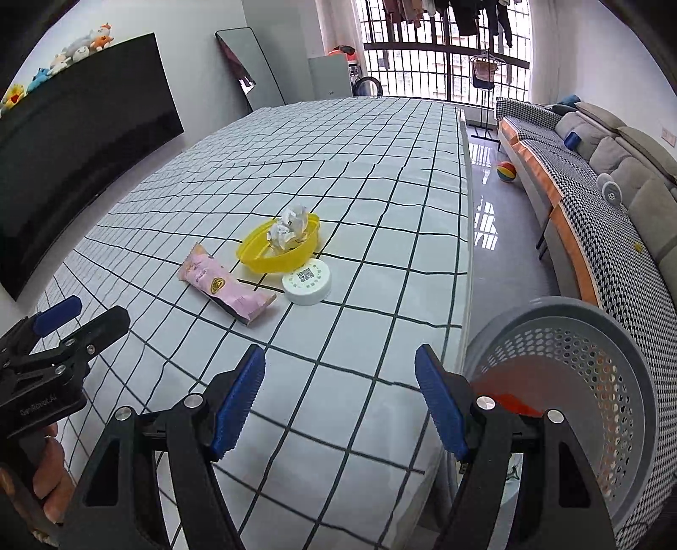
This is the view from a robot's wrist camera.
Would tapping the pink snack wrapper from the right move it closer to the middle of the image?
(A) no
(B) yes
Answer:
A
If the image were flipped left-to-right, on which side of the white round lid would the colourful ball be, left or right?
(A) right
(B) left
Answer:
B
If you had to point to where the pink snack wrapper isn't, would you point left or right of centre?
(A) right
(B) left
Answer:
A
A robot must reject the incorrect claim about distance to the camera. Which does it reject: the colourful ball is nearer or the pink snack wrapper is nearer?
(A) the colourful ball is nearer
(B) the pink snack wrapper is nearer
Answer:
A
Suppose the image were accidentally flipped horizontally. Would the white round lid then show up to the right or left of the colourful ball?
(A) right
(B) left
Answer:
A
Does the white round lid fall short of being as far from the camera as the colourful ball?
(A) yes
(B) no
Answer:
A
